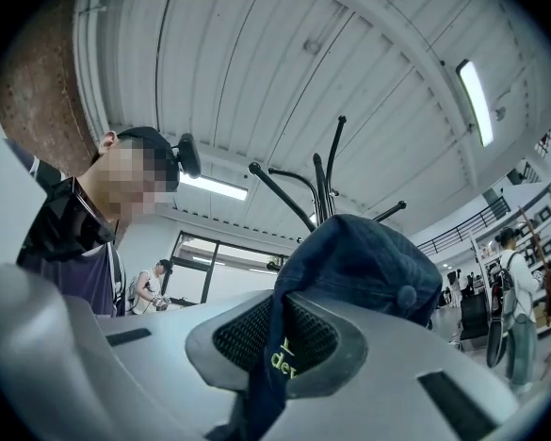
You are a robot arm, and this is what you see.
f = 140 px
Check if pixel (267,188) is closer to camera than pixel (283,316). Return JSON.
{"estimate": false}
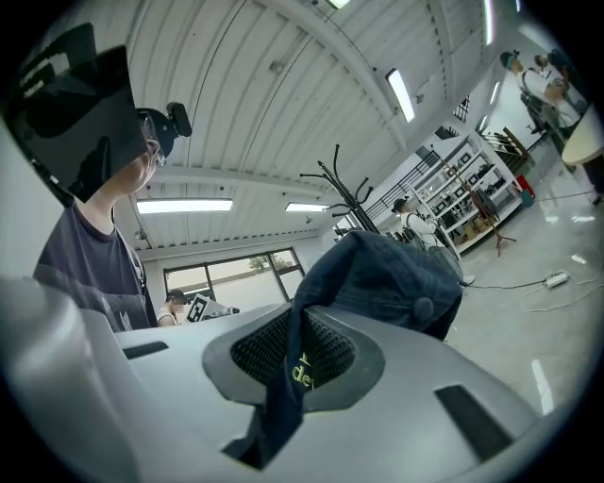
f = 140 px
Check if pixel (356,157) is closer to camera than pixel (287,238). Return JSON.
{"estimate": true}
